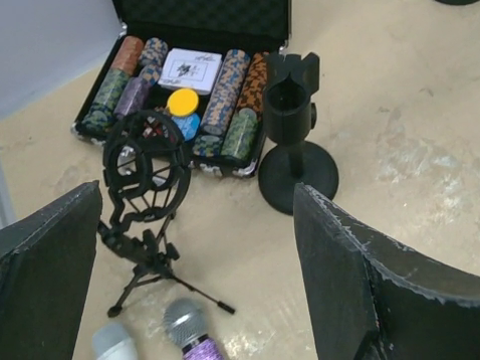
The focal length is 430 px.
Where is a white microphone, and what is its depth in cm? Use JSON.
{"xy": [110, 335], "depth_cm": 51.1}
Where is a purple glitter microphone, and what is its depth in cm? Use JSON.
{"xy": [185, 322], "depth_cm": 49.5}
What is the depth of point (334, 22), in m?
0.723
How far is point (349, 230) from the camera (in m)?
0.100
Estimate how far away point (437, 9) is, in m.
0.695
